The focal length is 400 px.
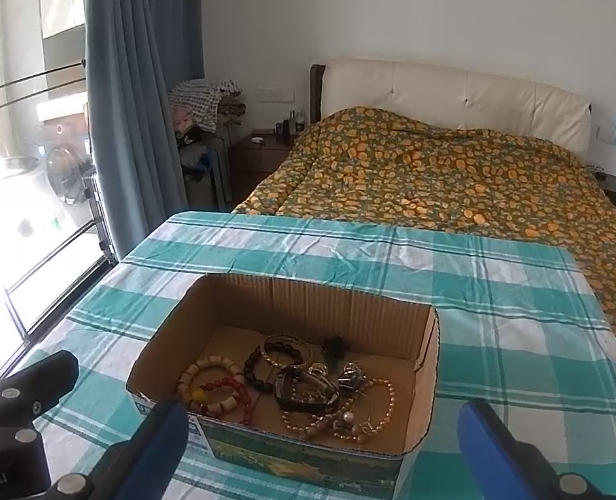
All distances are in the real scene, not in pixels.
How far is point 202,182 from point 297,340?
79.77 inches

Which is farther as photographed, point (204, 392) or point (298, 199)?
point (298, 199)

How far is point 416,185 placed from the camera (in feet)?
5.819

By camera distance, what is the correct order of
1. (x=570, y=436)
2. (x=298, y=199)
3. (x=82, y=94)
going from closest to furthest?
(x=570, y=436), (x=298, y=199), (x=82, y=94)

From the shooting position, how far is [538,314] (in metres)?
0.546

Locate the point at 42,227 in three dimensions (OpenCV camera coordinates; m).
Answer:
(-1.979, -0.214, 2.535)

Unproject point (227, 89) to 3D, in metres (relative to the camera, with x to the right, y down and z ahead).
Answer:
(-0.518, -1.044, 2.429)

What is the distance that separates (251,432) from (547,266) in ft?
2.048

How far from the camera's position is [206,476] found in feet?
1.144

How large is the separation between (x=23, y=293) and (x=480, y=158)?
95.05 inches

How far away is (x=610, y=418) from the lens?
35.8 cm

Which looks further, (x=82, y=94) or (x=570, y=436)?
(x=82, y=94)

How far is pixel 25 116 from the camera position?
2.332 meters

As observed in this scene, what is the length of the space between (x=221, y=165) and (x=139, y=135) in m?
0.749

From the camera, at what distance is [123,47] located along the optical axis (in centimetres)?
155.7

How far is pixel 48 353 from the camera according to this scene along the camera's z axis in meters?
0.503

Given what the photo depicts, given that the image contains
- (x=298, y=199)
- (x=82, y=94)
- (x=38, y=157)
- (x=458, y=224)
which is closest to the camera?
(x=458, y=224)

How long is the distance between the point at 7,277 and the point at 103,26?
1.255m

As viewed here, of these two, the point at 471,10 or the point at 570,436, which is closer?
the point at 570,436

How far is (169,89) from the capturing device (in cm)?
235.4

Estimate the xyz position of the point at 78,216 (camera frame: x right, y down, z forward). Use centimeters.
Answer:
(-143.7, -23.9, 223.2)

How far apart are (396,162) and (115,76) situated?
1427 millimetres

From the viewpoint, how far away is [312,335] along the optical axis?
504 mm
